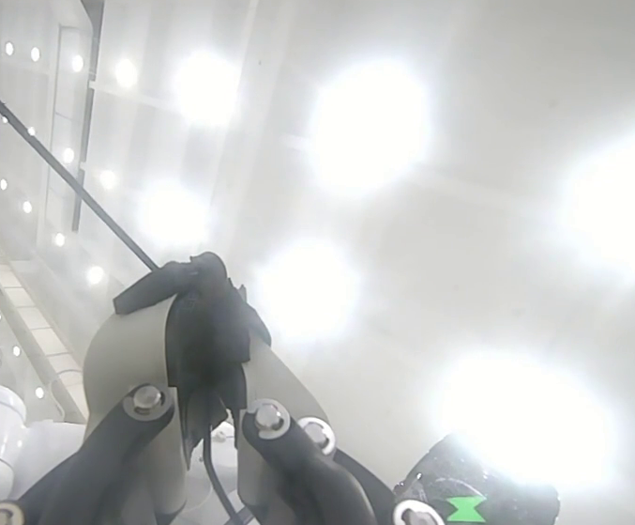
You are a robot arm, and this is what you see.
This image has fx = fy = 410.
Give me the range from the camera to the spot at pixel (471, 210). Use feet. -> 14.7
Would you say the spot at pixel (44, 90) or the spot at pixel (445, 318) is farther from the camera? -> spot at pixel (44, 90)
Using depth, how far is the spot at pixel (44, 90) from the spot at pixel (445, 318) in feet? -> 20.4
